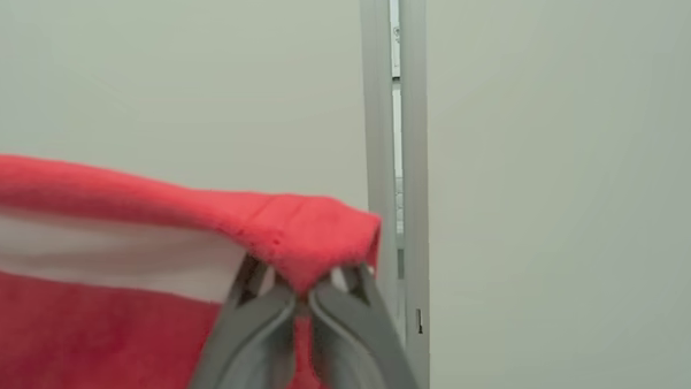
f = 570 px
point [572, 99] observed depth: 67.9 cm
point [120, 20] z-depth: 75.4 cm
camera depth of point [561, 206]: 69.7 cm
depth reading for point [253, 69]: 73.3 cm
point [290, 6] depth: 71.6 cm
point [615, 123] depth (from camera): 67.4 cm
